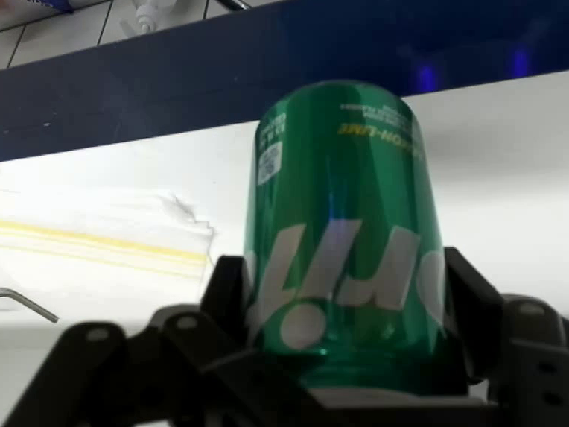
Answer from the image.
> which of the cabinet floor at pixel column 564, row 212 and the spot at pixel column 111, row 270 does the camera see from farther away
spot at pixel column 111, row 270
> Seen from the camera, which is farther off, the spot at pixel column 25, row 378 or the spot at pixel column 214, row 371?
spot at pixel column 25, row 378
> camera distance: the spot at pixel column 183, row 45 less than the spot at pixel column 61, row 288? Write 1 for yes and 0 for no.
1
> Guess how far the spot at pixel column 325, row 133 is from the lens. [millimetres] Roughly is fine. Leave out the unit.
154
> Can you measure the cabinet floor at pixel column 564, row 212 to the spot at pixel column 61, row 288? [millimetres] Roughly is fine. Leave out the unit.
339
